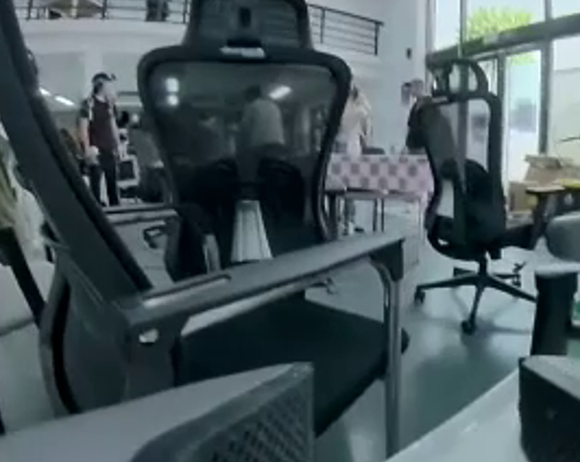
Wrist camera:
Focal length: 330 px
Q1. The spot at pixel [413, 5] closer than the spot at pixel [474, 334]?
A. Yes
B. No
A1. B

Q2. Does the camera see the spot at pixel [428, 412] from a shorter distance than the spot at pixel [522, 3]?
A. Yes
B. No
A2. A

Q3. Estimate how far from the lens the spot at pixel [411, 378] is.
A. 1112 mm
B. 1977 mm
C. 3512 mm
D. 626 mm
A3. A

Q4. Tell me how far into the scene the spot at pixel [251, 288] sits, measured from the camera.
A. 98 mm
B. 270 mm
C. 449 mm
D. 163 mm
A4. B

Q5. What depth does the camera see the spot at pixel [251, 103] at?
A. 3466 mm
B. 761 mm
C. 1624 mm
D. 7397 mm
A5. B

